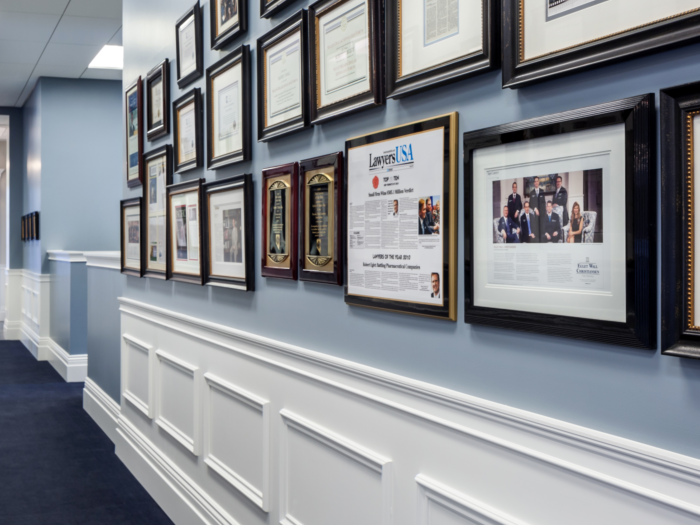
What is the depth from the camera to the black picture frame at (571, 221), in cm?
121.9
